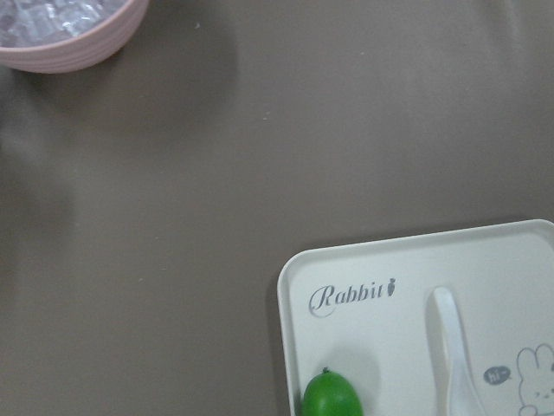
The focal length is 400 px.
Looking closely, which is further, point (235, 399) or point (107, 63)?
point (107, 63)

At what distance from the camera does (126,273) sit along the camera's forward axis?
0.368 m

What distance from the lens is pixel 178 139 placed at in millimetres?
399

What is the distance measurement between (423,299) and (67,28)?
1.441ft

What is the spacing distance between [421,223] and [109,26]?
1.114 ft

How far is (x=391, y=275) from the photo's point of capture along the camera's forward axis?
39.4cm

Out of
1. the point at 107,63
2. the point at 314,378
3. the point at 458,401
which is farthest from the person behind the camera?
the point at 107,63

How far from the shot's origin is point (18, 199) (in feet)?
1.214

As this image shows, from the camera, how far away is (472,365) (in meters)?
0.385

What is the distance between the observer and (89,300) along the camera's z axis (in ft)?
1.180

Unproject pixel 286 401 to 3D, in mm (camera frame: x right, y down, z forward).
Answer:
(9, 172, 362)

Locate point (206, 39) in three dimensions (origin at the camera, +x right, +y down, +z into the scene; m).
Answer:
(-0.075, -0.180, 0.424)

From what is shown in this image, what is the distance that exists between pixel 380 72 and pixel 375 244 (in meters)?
0.191

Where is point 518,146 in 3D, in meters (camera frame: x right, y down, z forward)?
(0.265, -0.071, 0.442)

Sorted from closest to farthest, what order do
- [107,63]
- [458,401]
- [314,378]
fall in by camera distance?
[314,378], [458,401], [107,63]

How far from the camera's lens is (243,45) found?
1.404 ft

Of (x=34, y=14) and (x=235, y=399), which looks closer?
(x=235, y=399)

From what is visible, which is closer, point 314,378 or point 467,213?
point 314,378

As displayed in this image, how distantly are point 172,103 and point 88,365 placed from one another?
0.255m

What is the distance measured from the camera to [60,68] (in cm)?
35.0

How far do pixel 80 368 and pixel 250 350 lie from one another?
0.485 ft

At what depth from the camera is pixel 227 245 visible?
38.4 centimetres

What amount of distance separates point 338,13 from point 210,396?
0.416 metres
